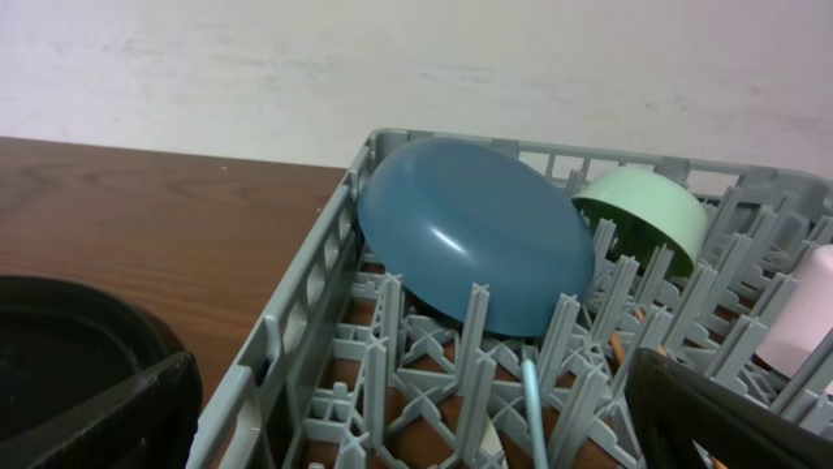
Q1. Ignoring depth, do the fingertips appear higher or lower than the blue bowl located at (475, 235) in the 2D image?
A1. lower

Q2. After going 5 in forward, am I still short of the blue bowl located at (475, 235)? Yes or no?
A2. yes

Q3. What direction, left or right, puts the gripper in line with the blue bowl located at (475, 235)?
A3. right

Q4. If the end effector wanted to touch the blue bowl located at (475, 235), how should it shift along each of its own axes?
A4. right 1.6 in, then down 1.8 in, then forward 7.1 in

